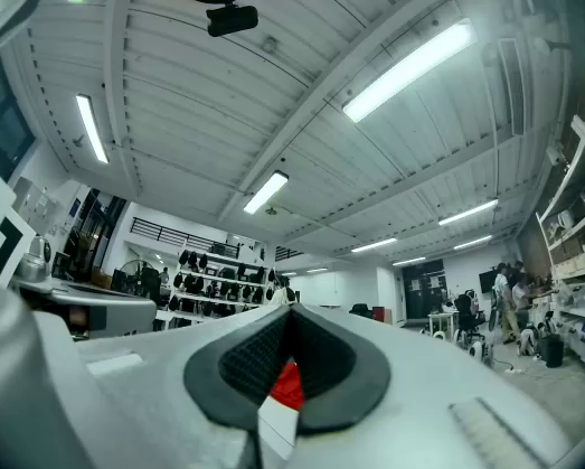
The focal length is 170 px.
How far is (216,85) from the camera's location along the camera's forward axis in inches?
46.55

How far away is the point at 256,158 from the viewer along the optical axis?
2.031 meters

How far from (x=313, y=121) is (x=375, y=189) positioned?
1624mm

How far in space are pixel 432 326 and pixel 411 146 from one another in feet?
12.728

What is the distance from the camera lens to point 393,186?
2412 millimetres

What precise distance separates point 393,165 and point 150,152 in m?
3.563

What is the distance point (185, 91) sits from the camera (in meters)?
1.185

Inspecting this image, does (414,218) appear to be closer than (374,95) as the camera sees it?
No

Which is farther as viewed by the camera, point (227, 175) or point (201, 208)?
point (201, 208)

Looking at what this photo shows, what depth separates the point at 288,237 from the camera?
15.252 ft

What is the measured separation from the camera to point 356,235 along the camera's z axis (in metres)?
4.478

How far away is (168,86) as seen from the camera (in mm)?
1097

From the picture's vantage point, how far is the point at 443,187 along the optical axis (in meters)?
2.321

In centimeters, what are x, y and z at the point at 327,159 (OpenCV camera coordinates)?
(46.4, -99.1, 209.2)

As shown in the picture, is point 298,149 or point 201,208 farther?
point 201,208

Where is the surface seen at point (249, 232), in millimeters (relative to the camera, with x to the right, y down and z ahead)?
(-1106, -52, 4322)

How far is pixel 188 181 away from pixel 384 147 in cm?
309.0

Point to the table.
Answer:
[277,428]
